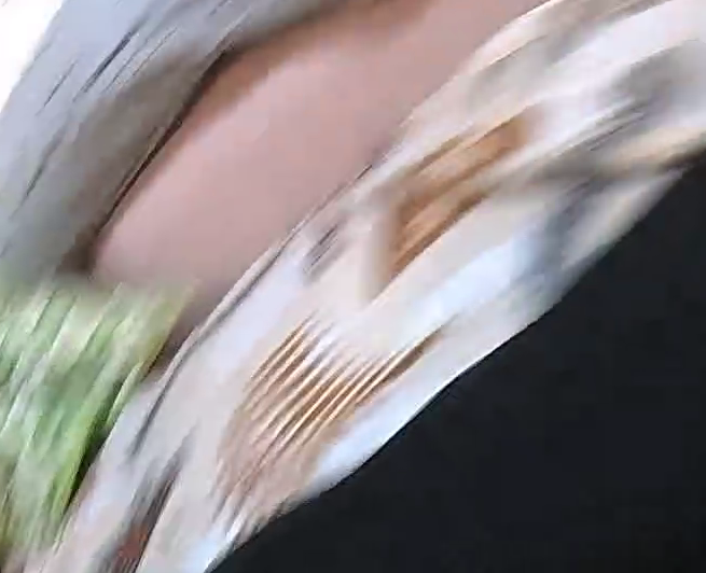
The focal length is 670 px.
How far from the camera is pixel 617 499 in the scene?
135 millimetres

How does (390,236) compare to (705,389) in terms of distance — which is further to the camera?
(390,236)

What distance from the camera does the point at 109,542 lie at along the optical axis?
0.44 m

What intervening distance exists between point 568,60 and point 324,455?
27.6 centimetres

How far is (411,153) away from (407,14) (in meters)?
0.17

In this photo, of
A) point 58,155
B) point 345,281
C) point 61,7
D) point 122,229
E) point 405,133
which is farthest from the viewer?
point 61,7

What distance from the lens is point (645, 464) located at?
0.447 feet

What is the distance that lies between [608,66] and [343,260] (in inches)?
7.79

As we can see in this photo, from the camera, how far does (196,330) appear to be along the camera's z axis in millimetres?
622

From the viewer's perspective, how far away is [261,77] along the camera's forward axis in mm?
595

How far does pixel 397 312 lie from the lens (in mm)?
320

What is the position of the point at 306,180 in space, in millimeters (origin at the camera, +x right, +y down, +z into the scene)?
(-45, -99, 615)

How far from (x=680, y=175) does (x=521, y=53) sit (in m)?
0.26

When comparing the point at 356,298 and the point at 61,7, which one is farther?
the point at 61,7

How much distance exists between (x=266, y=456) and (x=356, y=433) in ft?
0.24

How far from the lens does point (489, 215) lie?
316 mm

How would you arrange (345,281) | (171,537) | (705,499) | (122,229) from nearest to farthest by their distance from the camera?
(705,499)
(171,537)
(345,281)
(122,229)

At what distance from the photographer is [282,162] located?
0.61 m

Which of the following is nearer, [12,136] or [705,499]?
[705,499]

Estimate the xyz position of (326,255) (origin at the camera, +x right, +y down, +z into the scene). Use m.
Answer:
(-0.019, -0.021, 0.456)

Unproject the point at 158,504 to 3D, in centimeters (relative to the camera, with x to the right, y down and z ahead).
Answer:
(-13.2, 13.3, 40.8)

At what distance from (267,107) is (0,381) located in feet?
1.23

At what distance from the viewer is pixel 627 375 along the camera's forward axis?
15.9 centimetres
